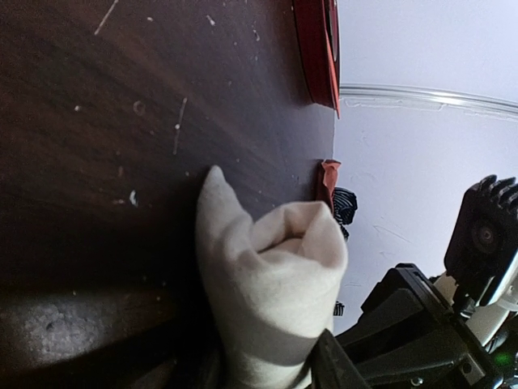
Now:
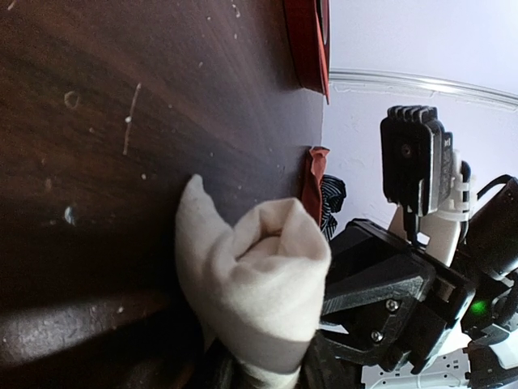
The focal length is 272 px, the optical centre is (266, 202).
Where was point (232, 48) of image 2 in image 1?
[254, 68]
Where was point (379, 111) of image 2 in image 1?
[388, 126]
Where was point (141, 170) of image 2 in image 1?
[185, 168]
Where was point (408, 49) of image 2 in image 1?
[416, 63]
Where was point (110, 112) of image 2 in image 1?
[165, 119]
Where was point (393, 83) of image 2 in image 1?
[402, 96]
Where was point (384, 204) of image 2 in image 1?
[394, 216]
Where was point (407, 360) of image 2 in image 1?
moved
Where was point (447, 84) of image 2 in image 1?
[455, 97]
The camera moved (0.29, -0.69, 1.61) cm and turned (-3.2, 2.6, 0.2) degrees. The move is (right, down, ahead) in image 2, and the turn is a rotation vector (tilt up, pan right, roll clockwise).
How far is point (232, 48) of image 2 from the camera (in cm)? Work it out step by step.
In image 1: (254, 68)
Lens distortion: too large to triangulate
Depth by eye ≈ 10.8 cm
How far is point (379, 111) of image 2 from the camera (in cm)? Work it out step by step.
In image 1: (388, 126)
Lens distortion: too large to triangulate
Depth by eye ≈ 72.3 cm
